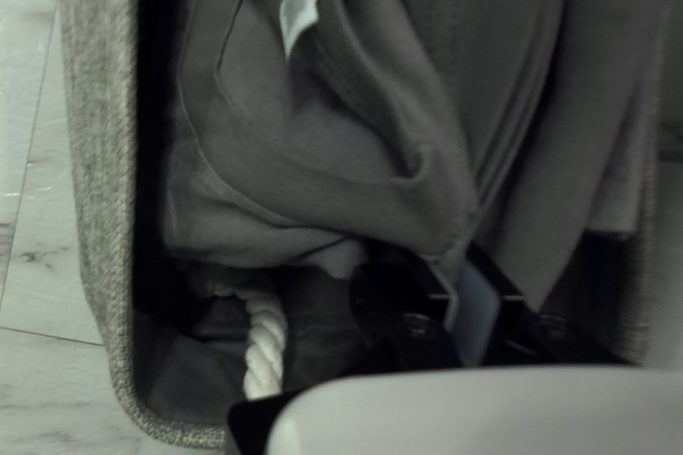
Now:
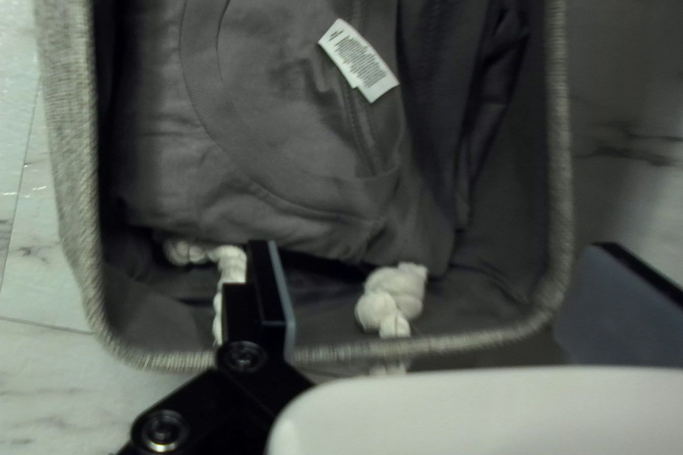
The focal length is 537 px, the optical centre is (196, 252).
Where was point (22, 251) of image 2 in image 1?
[26, 257]
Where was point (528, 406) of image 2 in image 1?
on the gripper
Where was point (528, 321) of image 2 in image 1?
hidden
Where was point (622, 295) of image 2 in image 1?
on the gripper
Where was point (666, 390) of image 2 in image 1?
on the gripper
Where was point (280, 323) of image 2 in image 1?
on the gripper
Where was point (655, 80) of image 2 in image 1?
out of view
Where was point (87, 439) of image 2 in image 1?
out of view
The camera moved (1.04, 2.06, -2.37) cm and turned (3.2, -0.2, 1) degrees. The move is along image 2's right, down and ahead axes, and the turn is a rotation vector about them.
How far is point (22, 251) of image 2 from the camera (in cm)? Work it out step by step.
In image 1: (26, 257)
Lens distortion: small
Without the rotation = (26, 257) rotated by (-3.2, 0.2, -1) degrees = (28, 290)
Shift in y = 290 - 251 = 39 px
Pixels from centre = 290 - 252 = 38 px
Depth = (focal length * move down - pixels from centre * move ahead) / shift = (537 * 2.06 - 38 * (-2.37)) / 39 = (1106.22 - (-90.06)) / 39 = 1196.28 / 39 = 30.7 cm
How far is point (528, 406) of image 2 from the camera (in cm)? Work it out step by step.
In image 1: it moves with the camera, so can't triangulate
Depth by eye: about 7.4 cm
